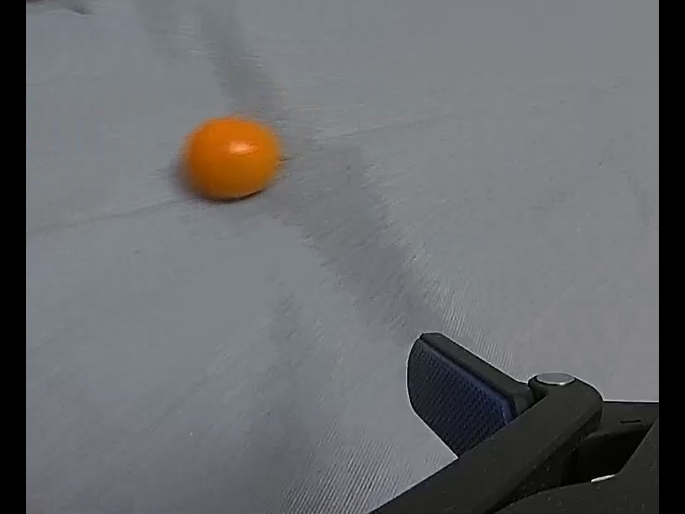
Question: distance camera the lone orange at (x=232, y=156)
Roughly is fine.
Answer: Approximately 29 cm.

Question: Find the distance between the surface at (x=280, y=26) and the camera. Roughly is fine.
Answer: About 38 cm from the camera.

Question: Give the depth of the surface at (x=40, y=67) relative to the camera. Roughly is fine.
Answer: I'd say 34 cm.

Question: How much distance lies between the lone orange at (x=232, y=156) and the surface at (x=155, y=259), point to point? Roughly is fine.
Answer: Approximately 5 cm.

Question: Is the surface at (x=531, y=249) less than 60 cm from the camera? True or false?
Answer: true

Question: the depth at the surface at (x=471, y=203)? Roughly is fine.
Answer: Maybe 31 cm.

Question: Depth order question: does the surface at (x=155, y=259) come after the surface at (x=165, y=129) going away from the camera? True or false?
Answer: false

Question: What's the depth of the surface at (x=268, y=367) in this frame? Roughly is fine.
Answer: Roughly 25 cm from the viewpoint.

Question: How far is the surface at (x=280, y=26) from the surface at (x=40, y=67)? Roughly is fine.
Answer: About 14 cm, straight-line.

